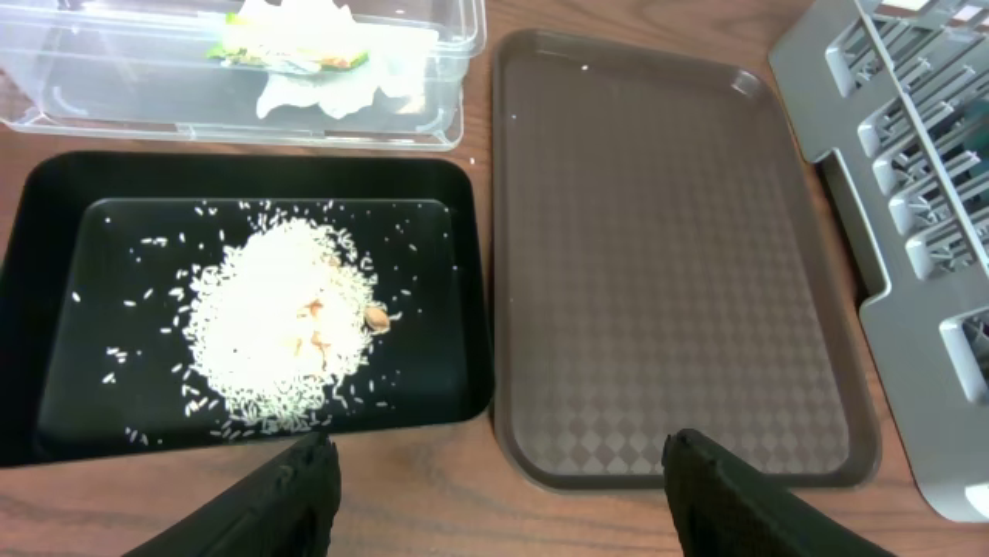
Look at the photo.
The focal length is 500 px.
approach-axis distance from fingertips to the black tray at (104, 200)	0.256m
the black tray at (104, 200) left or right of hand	left
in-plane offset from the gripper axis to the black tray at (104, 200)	0.269m to the left, then 0.028m down
